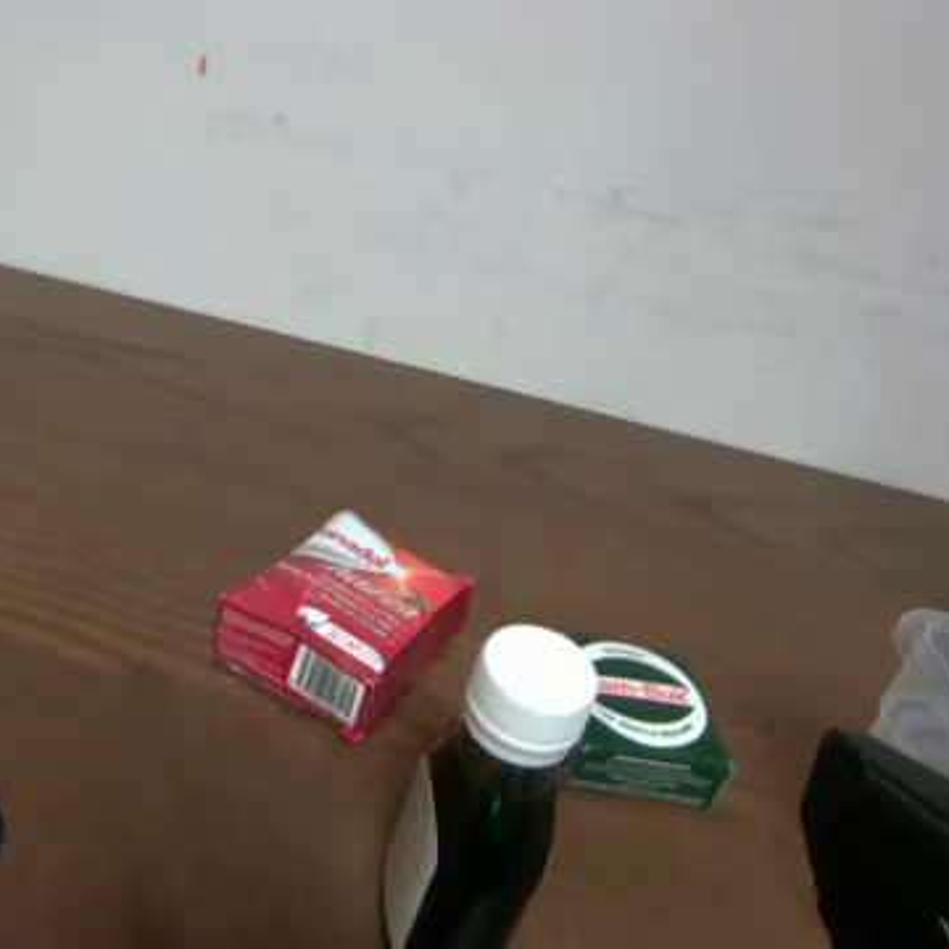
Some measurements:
With fingertips that can travel 5 cm in a straight line, would the gripper fail to reach the white cap near (x=536, y=676)?
Yes.
Is the white cap near (x=536, y=676) to the left or right of the red box near (x=336, y=623) in the image?
right
The white cap near (x=536, y=676) doesn't move, so does the red box near (x=336, y=623) have to travel farther from the camera or closer to the camera to get to it?
closer
